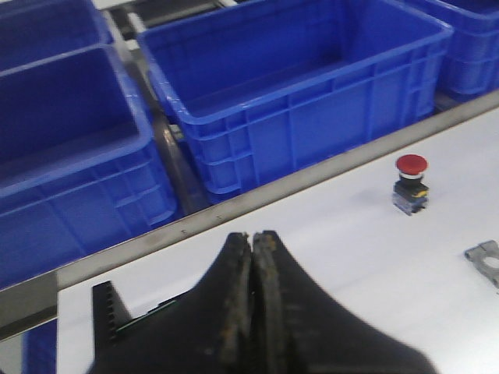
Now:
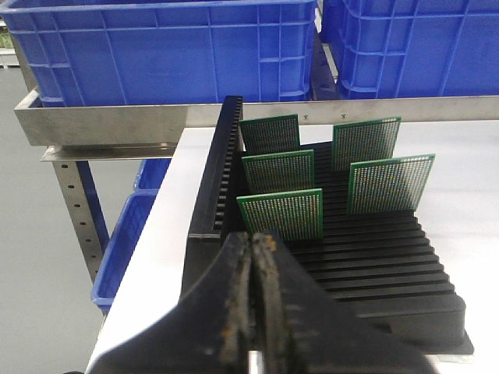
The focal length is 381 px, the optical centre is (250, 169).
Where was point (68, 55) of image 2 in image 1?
out of view
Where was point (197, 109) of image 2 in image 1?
[66, 269]
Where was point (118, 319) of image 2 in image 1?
out of view
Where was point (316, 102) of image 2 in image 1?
[188, 217]
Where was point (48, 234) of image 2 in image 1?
out of view
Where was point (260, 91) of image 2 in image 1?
[127, 228]
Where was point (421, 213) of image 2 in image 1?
hidden
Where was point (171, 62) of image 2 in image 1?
[16, 242]
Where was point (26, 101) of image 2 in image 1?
out of view
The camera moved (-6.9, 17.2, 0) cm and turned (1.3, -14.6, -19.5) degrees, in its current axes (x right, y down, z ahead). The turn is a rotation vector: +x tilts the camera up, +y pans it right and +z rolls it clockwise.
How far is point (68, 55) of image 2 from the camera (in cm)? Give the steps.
Same point in image 1: out of view, so can't triangulate
Depth by eye ≈ 53.5 cm
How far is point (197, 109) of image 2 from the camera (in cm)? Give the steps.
Same point in image 1: (66, 269)
Lens distortion: small
Without the rotation = (66, 269) rotated by (-1.3, 14.6, 19.5) degrees = (151, 223)
Shift in y = 223 - 109 = 114 px
Pixels from centre = 223 - 169 = 54 px
Depth = (focal length × move down - pixels from centre × move ahead) / shift = (381 × 17.2 - 54 × 0) / 114 = (6553.2 - 0) / 114 = 6553.2 / 114 = 57.5 cm
